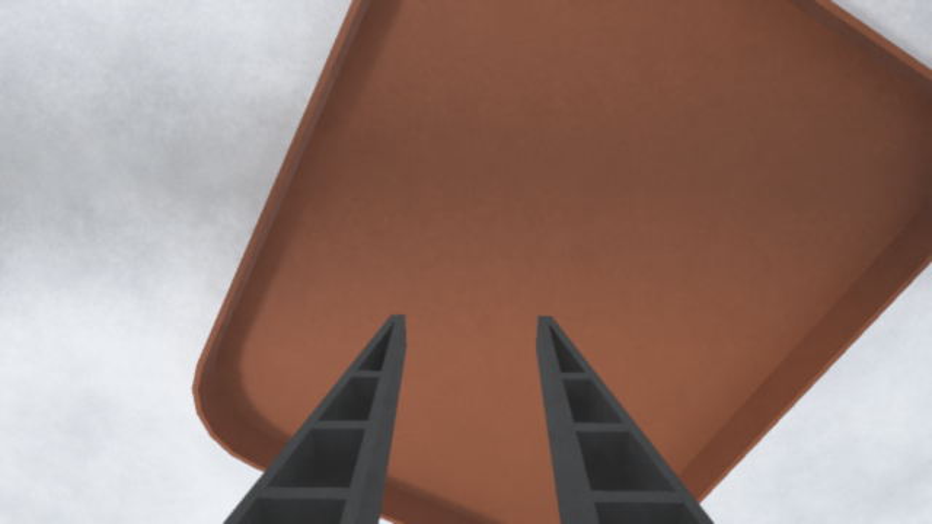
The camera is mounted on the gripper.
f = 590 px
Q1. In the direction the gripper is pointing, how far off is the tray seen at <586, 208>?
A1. ~4 inches.

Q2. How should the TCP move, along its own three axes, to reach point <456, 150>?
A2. 0 inches left / 1 inch up / 4 inches forward.

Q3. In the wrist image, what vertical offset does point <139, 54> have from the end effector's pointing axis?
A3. 2 inches up.

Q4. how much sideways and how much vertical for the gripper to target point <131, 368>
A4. 6 inches left / 3 inches down.

